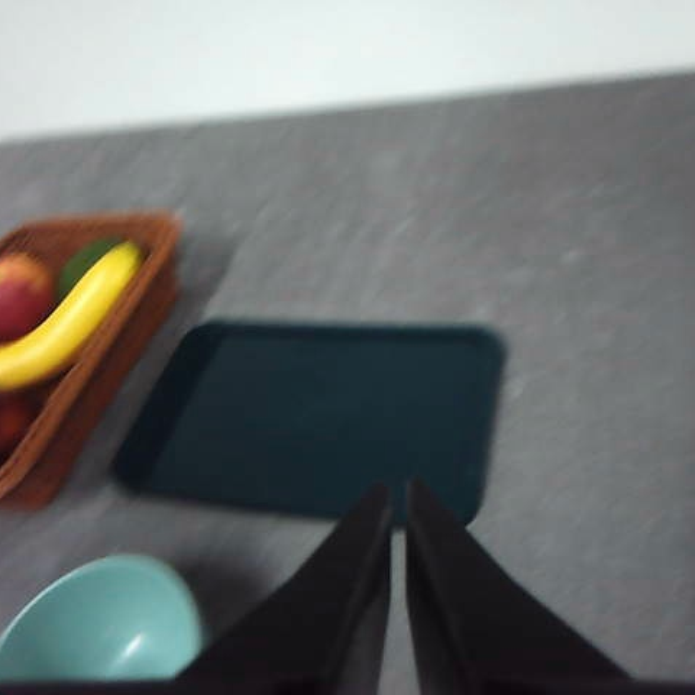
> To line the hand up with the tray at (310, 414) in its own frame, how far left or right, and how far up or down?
6 cm left, 14 cm down
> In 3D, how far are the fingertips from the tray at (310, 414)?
Approximately 35 cm
